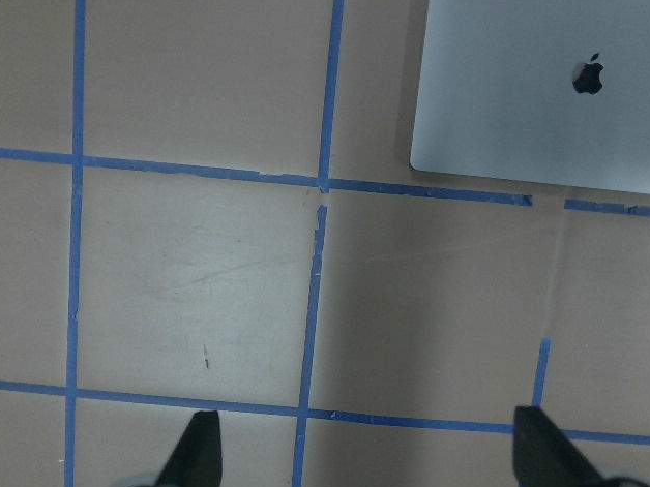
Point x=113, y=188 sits 47.3 centimetres from the camera.
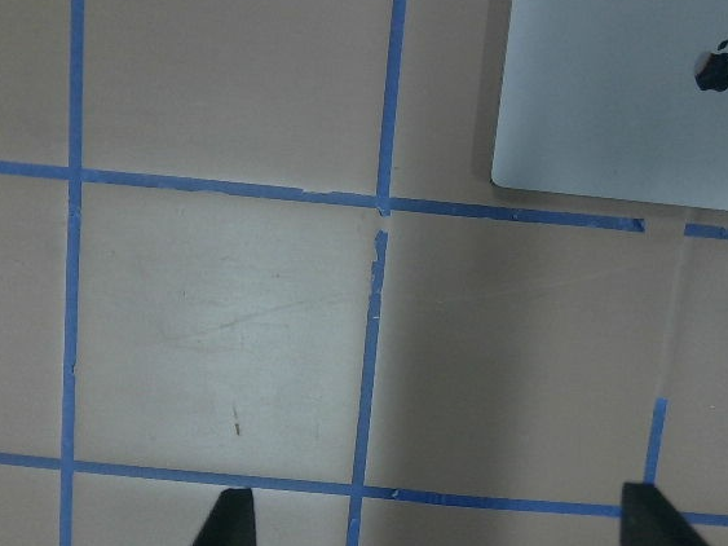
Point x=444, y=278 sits 47.5 centimetres from the camera.
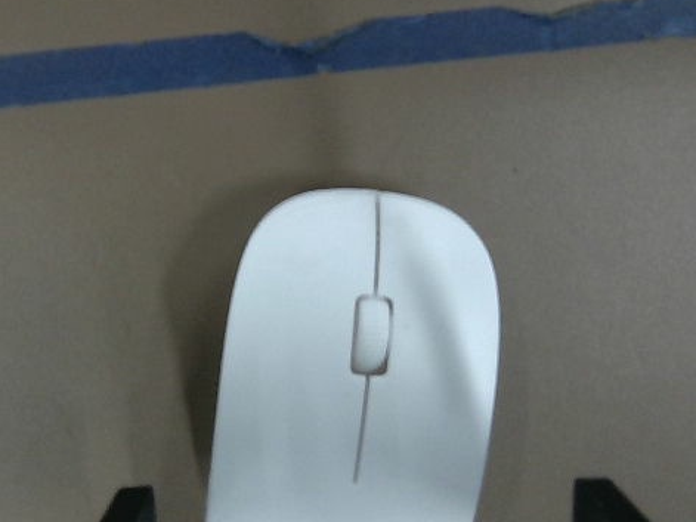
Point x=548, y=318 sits 16.5 centimetres from the camera.
